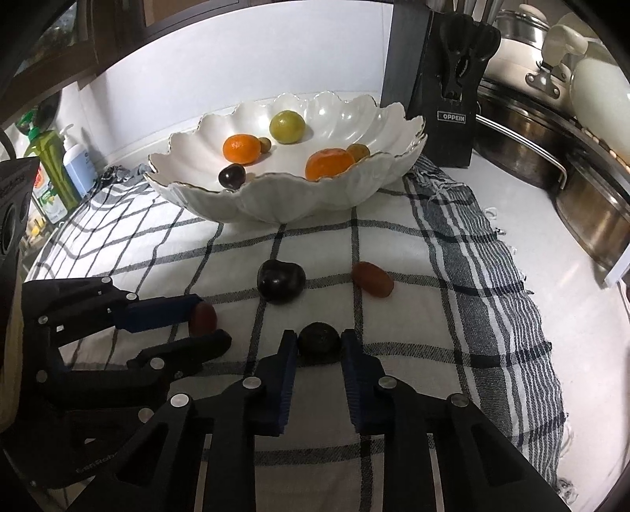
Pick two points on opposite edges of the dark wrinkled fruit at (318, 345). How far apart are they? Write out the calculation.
Physical size ≈ 2.3 cm
Endpoints: (317, 321), (320, 364)
Apparent size = sqrt((320 - 317)^2 + (364 - 321)^2) = 43 px
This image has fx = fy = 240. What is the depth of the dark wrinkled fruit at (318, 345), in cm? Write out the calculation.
Depth = focal length * physical size / apparent size = 240 * 2.3 / 43 = 12.8 cm
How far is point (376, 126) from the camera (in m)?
0.25
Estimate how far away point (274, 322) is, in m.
0.14
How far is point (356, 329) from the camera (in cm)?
13.7
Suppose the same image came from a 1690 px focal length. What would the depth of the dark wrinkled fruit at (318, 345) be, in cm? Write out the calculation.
Depth = focal length * physical size / apparent size = 1690 * 2.3 / 43 = 90.4 cm
